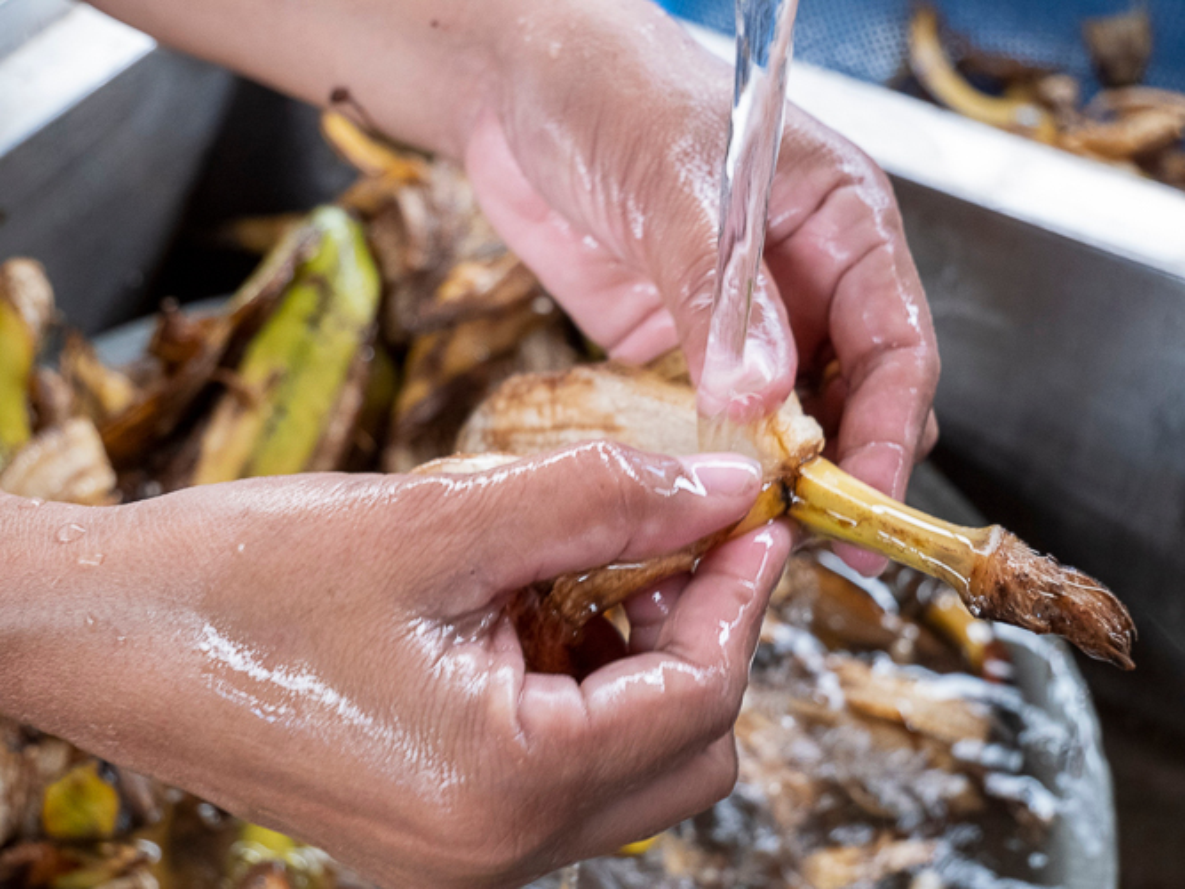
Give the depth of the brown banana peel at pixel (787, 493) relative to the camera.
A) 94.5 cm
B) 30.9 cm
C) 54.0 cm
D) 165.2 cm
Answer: B) 30.9 cm
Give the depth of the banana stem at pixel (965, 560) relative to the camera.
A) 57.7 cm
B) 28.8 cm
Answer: B) 28.8 cm
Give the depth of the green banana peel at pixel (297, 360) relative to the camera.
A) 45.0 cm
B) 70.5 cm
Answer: A) 45.0 cm
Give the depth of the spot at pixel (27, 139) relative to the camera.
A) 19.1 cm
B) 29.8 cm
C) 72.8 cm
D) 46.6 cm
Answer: D) 46.6 cm
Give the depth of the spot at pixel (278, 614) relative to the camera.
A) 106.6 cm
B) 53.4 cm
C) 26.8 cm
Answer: C) 26.8 cm
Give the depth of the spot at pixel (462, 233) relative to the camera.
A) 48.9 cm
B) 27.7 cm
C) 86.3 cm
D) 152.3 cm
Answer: A) 48.9 cm
